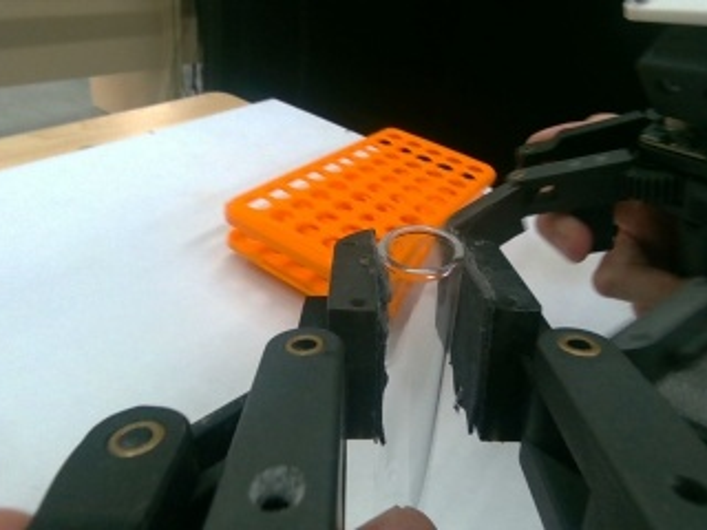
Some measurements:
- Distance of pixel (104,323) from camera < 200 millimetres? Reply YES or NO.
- NO
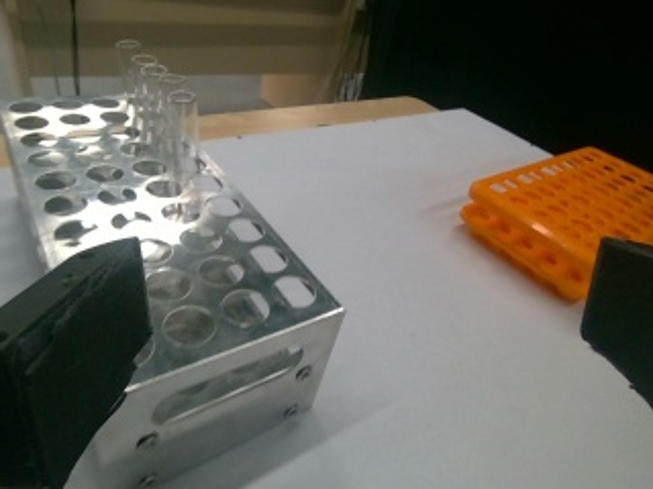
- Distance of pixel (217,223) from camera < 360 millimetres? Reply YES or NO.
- YES
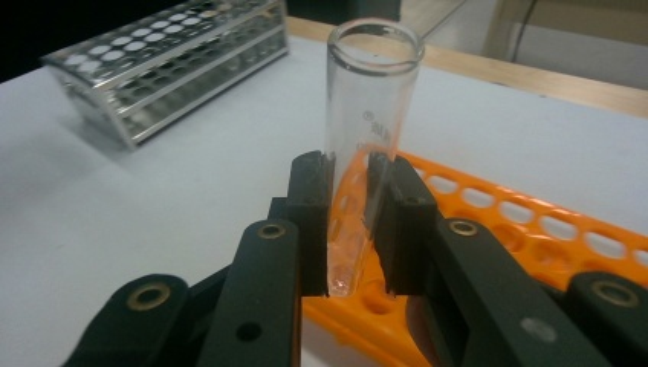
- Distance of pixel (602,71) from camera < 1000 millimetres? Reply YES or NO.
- NO
